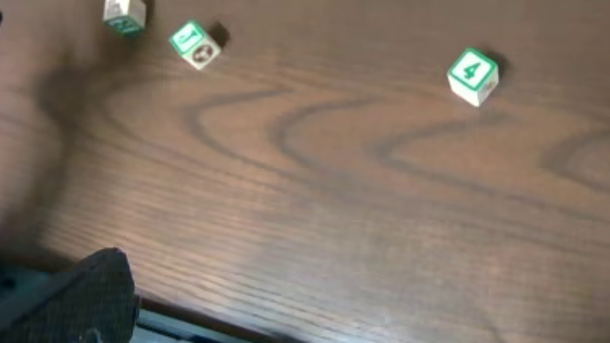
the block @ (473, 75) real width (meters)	0.04
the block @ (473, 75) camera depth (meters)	0.41
